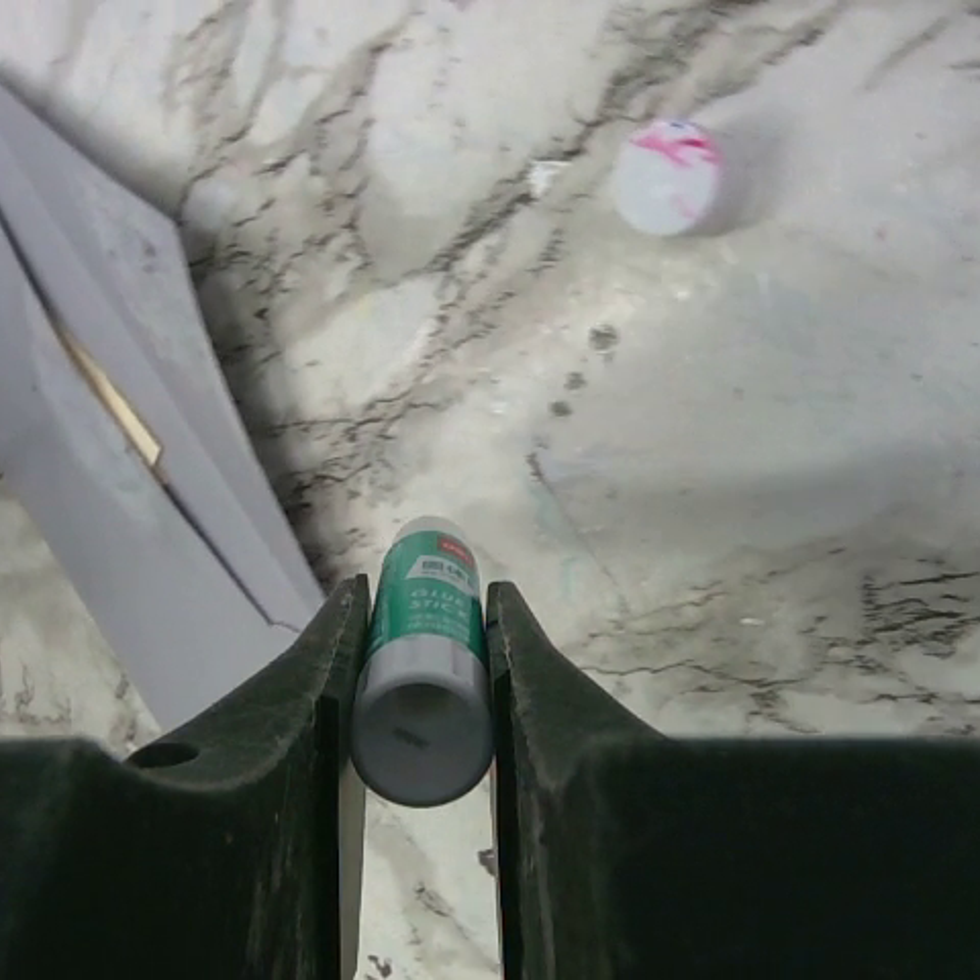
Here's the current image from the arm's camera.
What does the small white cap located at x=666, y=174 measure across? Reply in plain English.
To fit around the small white cap located at x=666, y=174, the fingers should spread 0.019 m.
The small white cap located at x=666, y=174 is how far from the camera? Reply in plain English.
Along the camera's viewing axis, the small white cap located at x=666, y=174 is 0.140 m out.
